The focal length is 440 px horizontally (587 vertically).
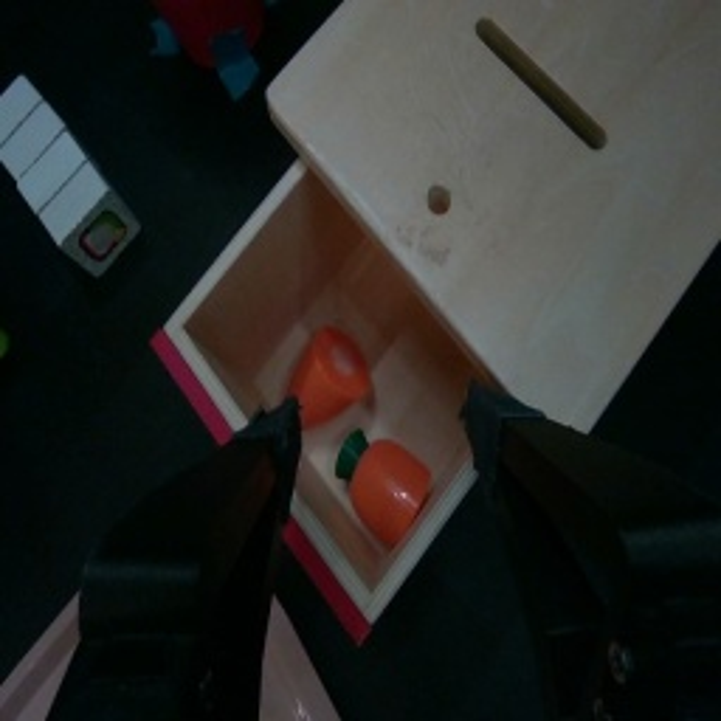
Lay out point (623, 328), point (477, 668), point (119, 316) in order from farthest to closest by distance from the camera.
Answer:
point (119, 316) > point (477, 668) > point (623, 328)

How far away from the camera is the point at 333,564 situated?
14.3cm

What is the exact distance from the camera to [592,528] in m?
0.079

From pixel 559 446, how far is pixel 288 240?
0.125 meters

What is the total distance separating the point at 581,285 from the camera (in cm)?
14.1

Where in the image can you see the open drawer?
(418, 390)

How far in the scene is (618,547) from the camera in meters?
0.073

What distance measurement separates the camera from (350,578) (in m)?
0.141

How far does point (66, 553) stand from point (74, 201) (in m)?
0.139

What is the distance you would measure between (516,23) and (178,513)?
16.5 cm

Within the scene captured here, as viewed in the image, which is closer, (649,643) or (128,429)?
(649,643)

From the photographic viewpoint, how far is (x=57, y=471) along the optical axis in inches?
9.40

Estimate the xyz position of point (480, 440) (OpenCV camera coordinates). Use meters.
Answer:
(0.035, 0.019, 0.133)

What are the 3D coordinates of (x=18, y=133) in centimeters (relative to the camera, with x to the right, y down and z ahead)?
(-19.1, -9.3, 24.3)

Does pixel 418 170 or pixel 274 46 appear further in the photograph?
pixel 274 46

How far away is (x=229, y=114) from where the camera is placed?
281 millimetres

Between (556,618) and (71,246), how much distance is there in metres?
0.258

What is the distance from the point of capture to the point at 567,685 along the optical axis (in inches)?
3.82
